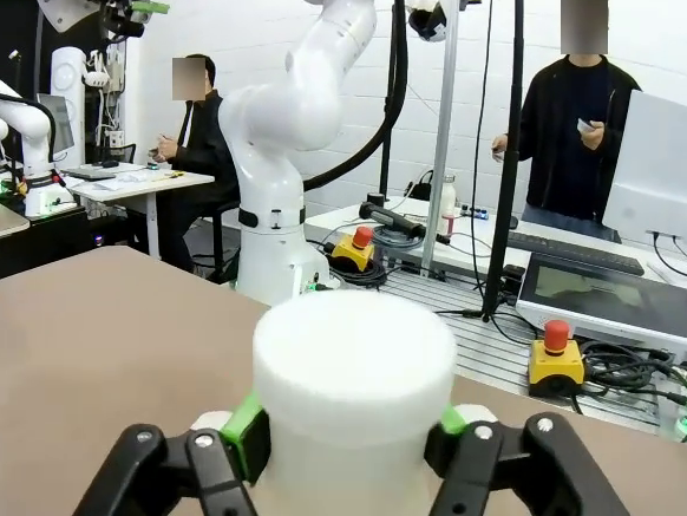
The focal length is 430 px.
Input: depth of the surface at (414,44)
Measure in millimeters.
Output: 2431
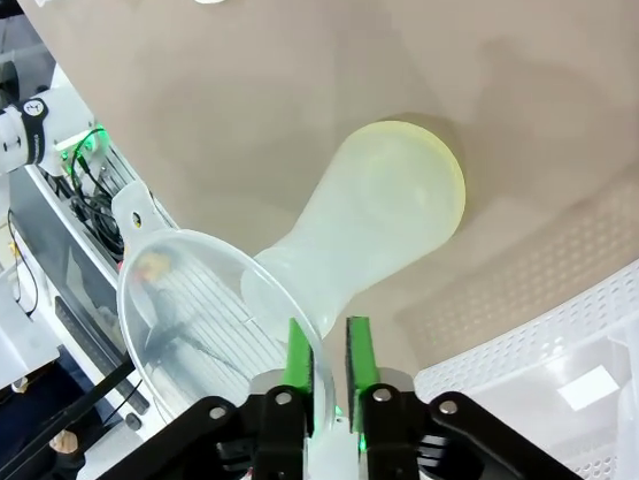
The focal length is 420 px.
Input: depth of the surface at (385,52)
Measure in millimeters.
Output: 275
